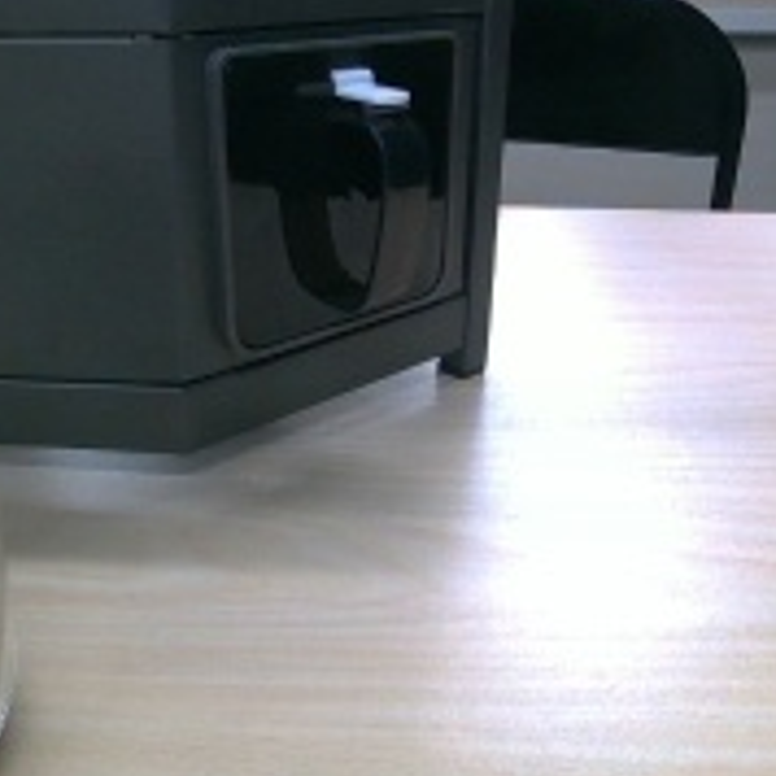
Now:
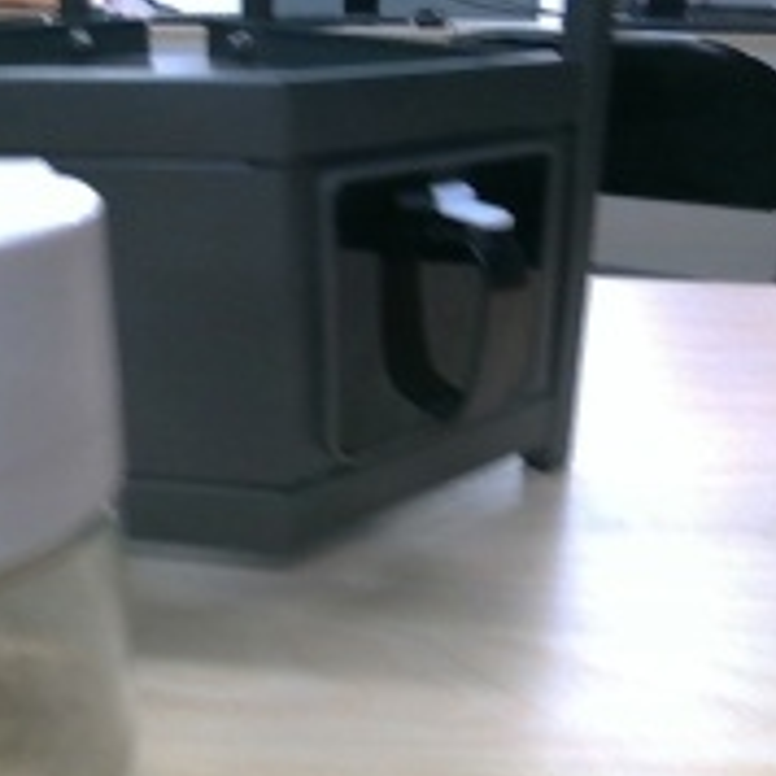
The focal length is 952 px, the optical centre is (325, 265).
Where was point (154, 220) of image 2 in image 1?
[31, 96]
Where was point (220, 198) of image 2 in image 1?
[99, 67]
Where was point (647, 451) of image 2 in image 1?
[565, 359]
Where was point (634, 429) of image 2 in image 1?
[553, 340]
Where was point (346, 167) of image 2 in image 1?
[237, 42]
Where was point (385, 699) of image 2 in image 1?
[288, 585]
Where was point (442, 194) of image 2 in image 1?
[342, 78]
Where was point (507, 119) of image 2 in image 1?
out of view
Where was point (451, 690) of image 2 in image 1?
[356, 575]
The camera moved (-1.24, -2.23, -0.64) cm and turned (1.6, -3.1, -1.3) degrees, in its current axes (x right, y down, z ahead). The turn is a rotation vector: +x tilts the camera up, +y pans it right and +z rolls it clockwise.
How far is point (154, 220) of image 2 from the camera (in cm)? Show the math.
In image 1: (31, 96)
Lens distortion: small
Corrected for the turn = (31, 96) rotated by (-1.6, 3.1, 1.3) degrees = (91, 120)
Shift in y = 120 - 220 = -100 px
Pixels from centre = 120 - 265 = -145 px
Depth = (focal length * move down - pixels from centre * move ahead) / shift = (952 * (-2.23) - (-145) * (-0.64)) / (-100) = (-2122.96 - 92.8) / (-100) = -2215.76 / (-100) = 22.2 cm
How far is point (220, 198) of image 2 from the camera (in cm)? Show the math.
In image 1: (99, 67)
Lens distortion: small
Corrected for the turn = (99, 67) rotated by (-1.6, 3.1, 1.3) degrees = (158, 92)
Shift in y = 92 - 198 = -106 px
Pixels from centre = 92 - 265 = -173 px
Depth = (focal length * move down - pixels from centre * move ahead) / shift = (952 * (-2.23) - (-173) * (-0.64)) / (-106) = (-2122.96 - 110.72) / (-106) = -2233.68 / (-106) = 21.1 cm
